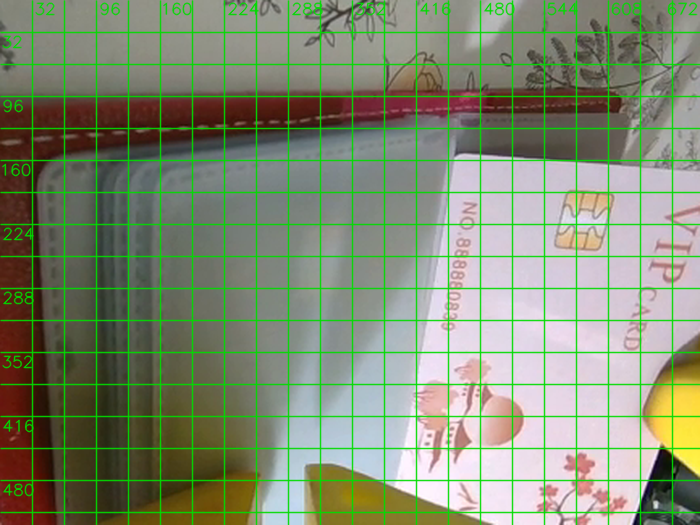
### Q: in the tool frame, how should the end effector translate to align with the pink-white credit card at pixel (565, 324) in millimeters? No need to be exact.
Right by 54 mm, up by 10 mm.

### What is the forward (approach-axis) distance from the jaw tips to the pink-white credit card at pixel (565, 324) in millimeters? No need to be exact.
34 mm.

